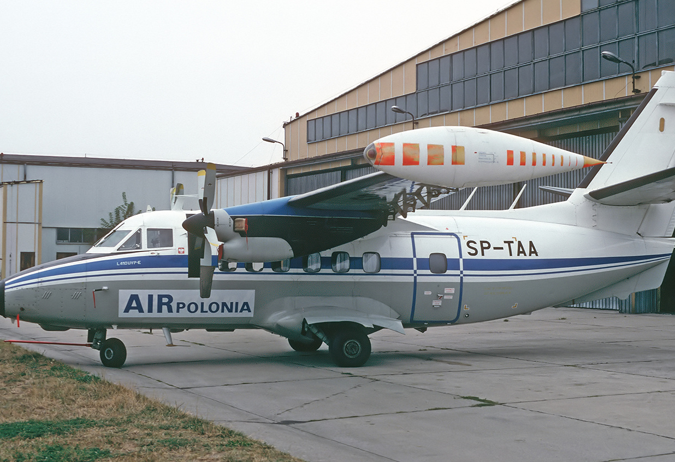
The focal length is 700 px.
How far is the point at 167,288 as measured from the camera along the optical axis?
44.7 feet

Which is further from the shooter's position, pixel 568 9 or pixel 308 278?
pixel 568 9

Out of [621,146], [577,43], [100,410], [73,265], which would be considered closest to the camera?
[100,410]

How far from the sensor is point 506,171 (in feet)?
34.8

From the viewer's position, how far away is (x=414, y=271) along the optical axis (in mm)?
14883

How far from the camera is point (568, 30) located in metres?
30.0

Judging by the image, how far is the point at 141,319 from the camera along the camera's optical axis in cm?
1353

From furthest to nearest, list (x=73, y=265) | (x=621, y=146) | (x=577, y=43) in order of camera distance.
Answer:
(x=577, y=43), (x=621, y=146), (x=73, y=265)

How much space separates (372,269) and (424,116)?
2572cm

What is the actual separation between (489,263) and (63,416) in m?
9.40

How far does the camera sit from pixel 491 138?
10.6 meters

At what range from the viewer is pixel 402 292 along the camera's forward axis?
14.9 metres

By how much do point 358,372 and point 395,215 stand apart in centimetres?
333

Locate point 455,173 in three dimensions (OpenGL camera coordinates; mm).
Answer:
(1772, 858, -10441)

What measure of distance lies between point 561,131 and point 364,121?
19.1m

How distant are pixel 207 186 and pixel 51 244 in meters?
48.5

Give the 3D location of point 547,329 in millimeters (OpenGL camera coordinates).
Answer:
(6552, -3067, -21521)

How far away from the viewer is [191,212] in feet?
47.6

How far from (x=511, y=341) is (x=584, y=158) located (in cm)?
830

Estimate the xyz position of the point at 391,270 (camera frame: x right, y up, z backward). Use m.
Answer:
(1.16, -0.84, -14.81)

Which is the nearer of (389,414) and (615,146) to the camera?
(389,414)

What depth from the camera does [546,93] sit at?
3043cm

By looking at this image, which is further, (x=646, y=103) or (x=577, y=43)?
(x=577, y=43)
